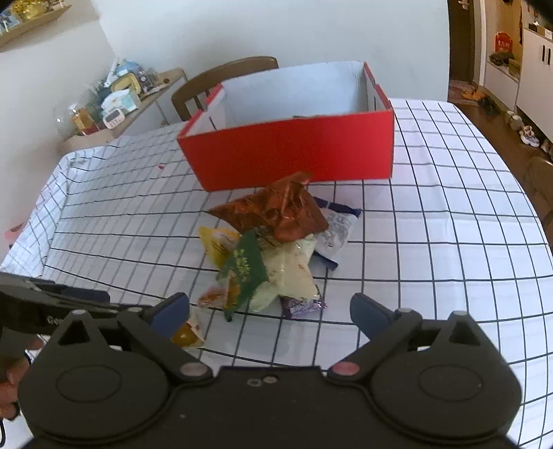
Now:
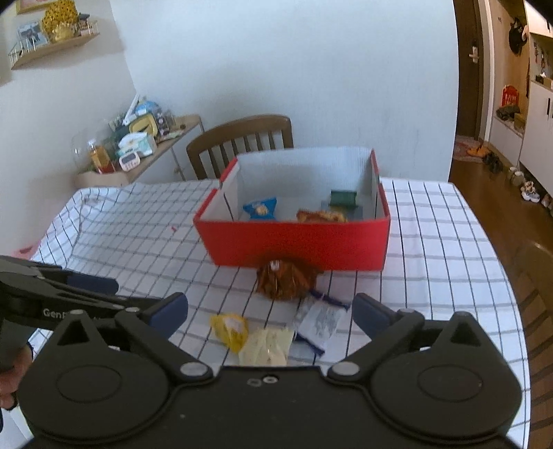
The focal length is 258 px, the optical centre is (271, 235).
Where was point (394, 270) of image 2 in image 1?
[403, 178]
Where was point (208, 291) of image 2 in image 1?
[199, 217]
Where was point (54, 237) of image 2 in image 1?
[43, 206]
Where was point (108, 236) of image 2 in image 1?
[95, 191]
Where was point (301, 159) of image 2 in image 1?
[290, 77]
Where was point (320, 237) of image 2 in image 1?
[318, 135]
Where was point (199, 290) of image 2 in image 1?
[189, 219]
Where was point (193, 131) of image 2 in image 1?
[177, 83]
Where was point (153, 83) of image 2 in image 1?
[132, 44]
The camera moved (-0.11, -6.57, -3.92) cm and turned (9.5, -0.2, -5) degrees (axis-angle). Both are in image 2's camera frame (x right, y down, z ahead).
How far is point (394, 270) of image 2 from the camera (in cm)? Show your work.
Match in image 1: (403, 178)
Lens distortion: too large to triangulate
Depth ≈ 36.7 cm
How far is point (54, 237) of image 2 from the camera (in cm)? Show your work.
Match in image 1: (43, 206)
Lens distortion: too large to triangulate
Depth ≈ 61.8 cm
